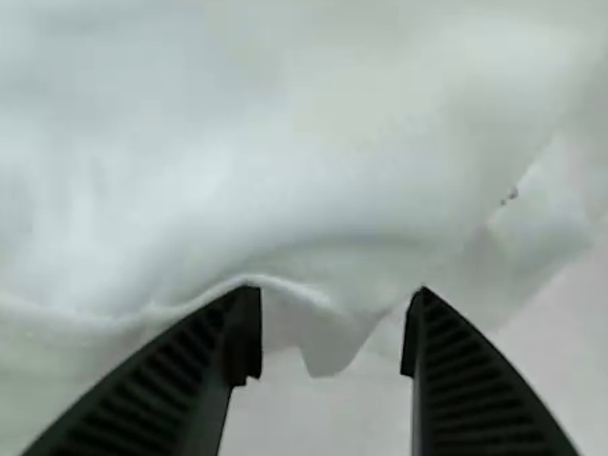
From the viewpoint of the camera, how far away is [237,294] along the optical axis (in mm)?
131

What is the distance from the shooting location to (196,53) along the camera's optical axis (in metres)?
0.127

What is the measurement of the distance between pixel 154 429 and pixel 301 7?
0.277ft

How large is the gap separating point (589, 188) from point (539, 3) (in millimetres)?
44

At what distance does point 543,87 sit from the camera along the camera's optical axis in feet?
0.416

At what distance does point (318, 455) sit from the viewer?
173 mm

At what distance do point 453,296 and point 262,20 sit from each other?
0.257ft

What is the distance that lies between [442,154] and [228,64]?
0.049m

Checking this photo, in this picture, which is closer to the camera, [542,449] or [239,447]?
[542,449]

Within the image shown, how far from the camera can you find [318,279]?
0.142m

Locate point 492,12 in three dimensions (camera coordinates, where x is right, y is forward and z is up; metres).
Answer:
(0.037, 0.122, 0.043)

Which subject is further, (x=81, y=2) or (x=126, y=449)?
(x=81, y=2)

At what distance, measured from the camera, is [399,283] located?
0.472 ft

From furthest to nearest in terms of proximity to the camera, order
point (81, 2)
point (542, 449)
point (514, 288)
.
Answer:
point (514, 288) → point (81, 2) → point (542, 449)

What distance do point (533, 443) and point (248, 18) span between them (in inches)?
3.67

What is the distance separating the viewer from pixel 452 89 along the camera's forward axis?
126mm

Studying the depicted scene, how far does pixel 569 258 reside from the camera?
5.79 inches

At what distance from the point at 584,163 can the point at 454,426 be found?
0.075 m

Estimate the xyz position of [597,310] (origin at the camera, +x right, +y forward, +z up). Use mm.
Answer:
(73, 154, -21)

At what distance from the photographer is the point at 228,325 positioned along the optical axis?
0.119m

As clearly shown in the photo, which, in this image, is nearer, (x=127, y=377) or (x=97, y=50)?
(x=127, y=377)

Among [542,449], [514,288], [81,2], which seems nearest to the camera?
[542,449]

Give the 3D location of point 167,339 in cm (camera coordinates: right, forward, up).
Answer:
(-2.5, 11.3, -2.1)
